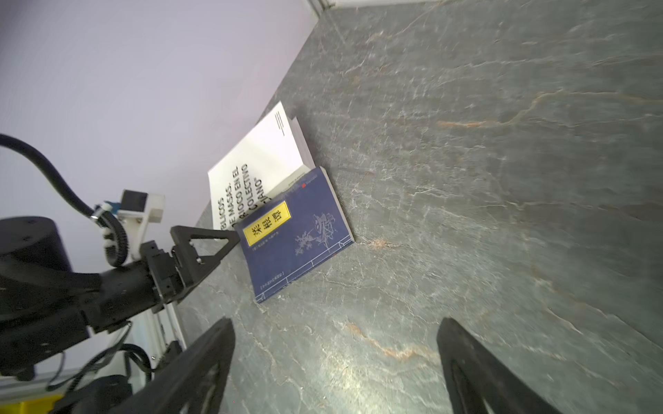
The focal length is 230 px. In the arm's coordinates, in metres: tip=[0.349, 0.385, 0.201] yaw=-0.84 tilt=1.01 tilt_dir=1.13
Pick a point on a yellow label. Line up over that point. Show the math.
Yellow label: pixel (266, 225)
Spot straight below the gripper: (427, 320)
Error right in the picture ~ -0.234 m
Error up in the picture ~ 0.133 m
Picture right, in the arm's axes = (cos(yaw), sin(yaw)) = (cos(-0.84), sin(-0.84)) = (0.667, -0.745)
Picture up, in the arm's axes = (-sin(yaw), cos(yaw)) = (0.745, 0.667)
Move = error right * picture right + error up * picture up = -0.234 * (0.667, -0.745) + 0.133 * (0.745, 0.667) = (-0.057, 0.263) m
Goal = tip + move = (0.349, 0.385) + (-0.057, 0.263) = (0.292, 0.648) m
Distance to move = sqrt((-0.057)**2 + 0.263**2) = 0.269 m
Lined up already (within 0.02 m)? 0.269 >= 0.02, so no
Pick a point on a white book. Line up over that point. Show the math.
White book: pixel (270, 158)
Spot straight below the gripper: (427, 320)
Error right in the picture ~ -0.215 m
Error up in the picture ~ 0.236 m
Picture right, in the arm's axes = (cos(yaw), sin(yaw)) = (cos(-0.84), sin(-0.84)) = (0.667, -0.745)
Picture up, in the arm's axes = (-sin(yaw), cos(yaw)) = (0.745, 0.667)
Move = error right * picture right + error up * picture up = -0.215 * (0.667, -0.745) + 0.236 * (0.745, 0.667) = (0.032, 0.318) m
Goal = tip + move = (0.349, 0.385) + (0.032, 0.318) = (0.381, 0.703) m
Distance to move = sqrt(0.032**2 + 0.318**2) = 0.320 m
Lined up already (within 0.02 m)? 0.320 >= 0.02, so no
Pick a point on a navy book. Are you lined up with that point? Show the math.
Navy book: pixel (295, 232)
Spot straight below the gripper: (427, 320)
Error right in the picture ~ -0.176 m
Error up in the picture ~ 0.115 m
Picture right, in the arm's axes = (cos(yaw), sin(yaw)) = (cos(-0.84), sin(-0.84)) = (0.667, -0.745)
Picture up, in the arm's axes = (-sin(yaw), cos(yaw)) = (0.745, 0.667)
Move = error right * picture right + error up * picture up = -0.176 * (0.667, -0.745) + 0.115 * (0.745, 0.667) = (-0.032, 0.208) m
Goal = tip + move = (0.349, 0.385) + (-0.032, 0.208) = (0.317, 0.593) m
Distance to move = sqrt((-0.032)**2 + 0.208**2) = 0.210 m
Lined up (within 0.02 m)? 0.210 >= 0.02, so no
